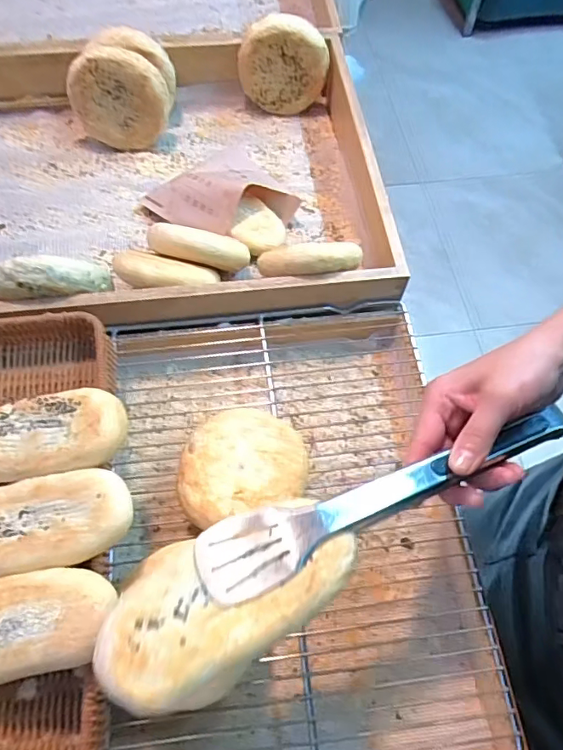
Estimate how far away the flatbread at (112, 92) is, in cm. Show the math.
Endpoints: (119, 48), (120, 150)
Real size ≈ 12.9 cm
Size in the image = √((120 − 119)² + (150 − 48)²) = 102 px
Focal length ≈ 510 px
Distance from the camera = focal length × real size ÷ size in the image = 510 × 12.9 ÷ 102 = 64.5 cm
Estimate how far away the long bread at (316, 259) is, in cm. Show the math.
Endpoints: (257, 265), (362, 253)
Real size ≈ 10.5 cm
Size in the image = √((362 − 257)² + (265 − 253)²) = 106 px
Distance from the camera = focal length × real size ÷ size in the image = 510 × 10.5 ÷ 106 = 50.5 cm
